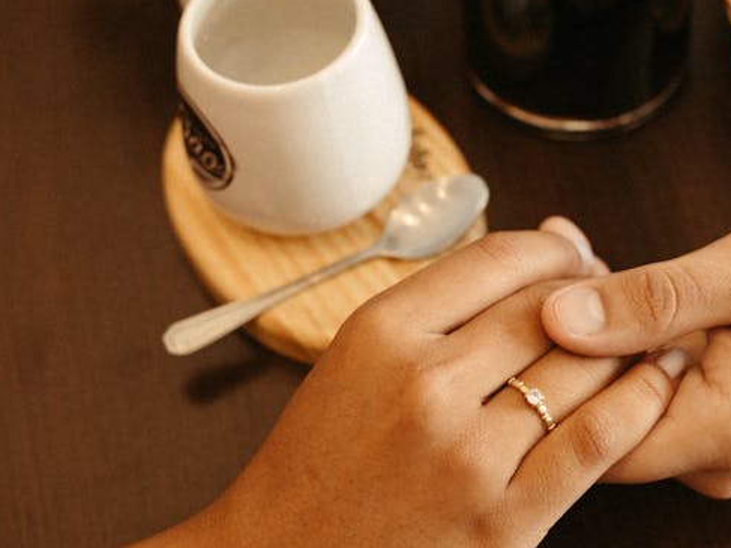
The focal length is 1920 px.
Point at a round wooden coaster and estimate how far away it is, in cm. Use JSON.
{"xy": [296, 255], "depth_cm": 61.6}
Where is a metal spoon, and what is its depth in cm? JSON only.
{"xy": [398, 240], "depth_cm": 61.1}
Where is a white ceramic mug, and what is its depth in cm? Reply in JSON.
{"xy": [285, 87], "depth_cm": 55.4}
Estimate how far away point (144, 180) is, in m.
0.646
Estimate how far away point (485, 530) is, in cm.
52.7
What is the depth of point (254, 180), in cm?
58.6
